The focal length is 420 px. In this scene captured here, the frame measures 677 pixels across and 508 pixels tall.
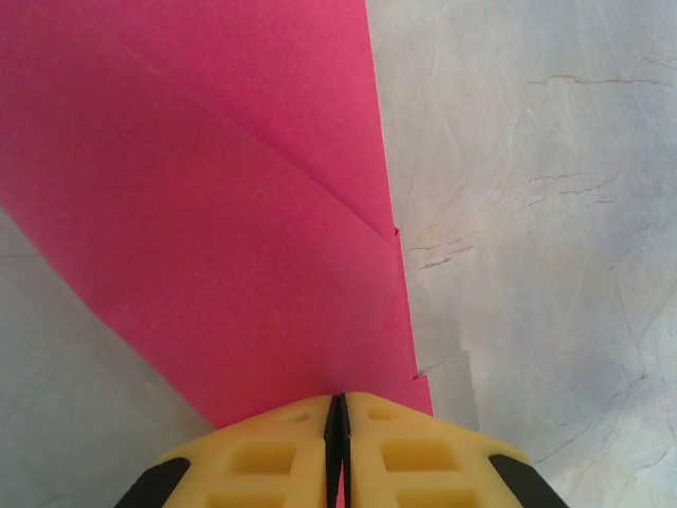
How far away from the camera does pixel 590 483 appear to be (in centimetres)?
15.8

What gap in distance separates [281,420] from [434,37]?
0.085 metres

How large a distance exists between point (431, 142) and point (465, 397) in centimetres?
7.0

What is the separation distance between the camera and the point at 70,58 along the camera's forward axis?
0.202 ft

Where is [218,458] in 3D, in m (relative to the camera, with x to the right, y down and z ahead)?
(-0.017, 0.031, 0.063)

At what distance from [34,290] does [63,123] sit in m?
0.026

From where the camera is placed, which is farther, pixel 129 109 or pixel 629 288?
pixel 629 288

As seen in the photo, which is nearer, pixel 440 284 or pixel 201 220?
pixel 201 220

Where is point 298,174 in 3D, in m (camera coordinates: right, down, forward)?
(-0.007, -0.016, 0.083)

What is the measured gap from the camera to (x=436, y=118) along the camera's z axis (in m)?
0.094

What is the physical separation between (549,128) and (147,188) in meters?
0.104

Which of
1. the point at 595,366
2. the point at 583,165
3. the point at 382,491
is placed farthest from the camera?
the point at 595,366

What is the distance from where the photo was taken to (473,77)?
0.321ft

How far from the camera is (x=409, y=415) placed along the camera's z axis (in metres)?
0.075

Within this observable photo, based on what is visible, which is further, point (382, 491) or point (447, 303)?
point (447, 303)

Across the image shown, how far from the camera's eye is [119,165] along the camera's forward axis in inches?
2.64

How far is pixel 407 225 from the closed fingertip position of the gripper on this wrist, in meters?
0.045

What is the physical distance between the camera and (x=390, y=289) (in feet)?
0.319

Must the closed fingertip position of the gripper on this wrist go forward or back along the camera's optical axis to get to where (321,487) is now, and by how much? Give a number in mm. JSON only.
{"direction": "back", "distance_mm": 36}

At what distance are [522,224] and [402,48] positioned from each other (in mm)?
59

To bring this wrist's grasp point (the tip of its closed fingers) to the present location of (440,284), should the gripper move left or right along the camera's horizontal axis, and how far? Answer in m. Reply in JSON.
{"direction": "right", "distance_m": 0.026}

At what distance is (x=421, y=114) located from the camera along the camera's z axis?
9.2cm

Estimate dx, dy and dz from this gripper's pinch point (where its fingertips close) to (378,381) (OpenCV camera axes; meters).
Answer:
(0.010, -0.005, 0.007)

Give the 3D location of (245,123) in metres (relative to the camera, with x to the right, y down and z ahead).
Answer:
(-0.016, -0.024, 0.076)

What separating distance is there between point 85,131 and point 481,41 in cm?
8.7

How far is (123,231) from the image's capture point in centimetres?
6.9

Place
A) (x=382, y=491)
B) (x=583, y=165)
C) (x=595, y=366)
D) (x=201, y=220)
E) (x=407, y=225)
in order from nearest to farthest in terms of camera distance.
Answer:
(x=382, y=491)
(x=201, y=220)
(x=407, y=225)
(x=583, y=165)
(x=595, y=366)
